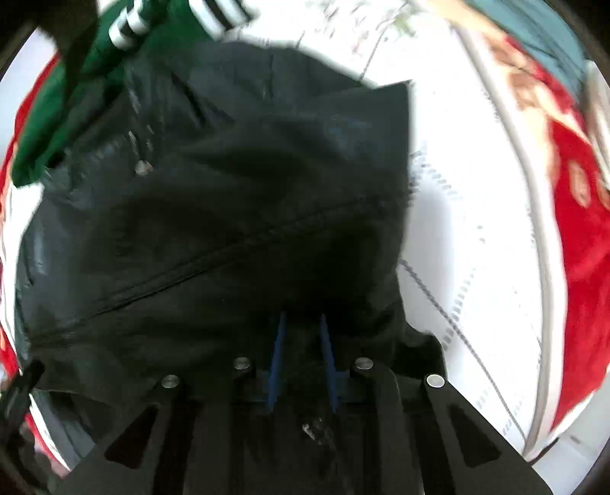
<question>Camera distance of pixel x=224, y=449, in millimetres? Tell me briefly.</question>
<answer>Pixel x=224, y=449 sits about 40 millimetres away.</answer>
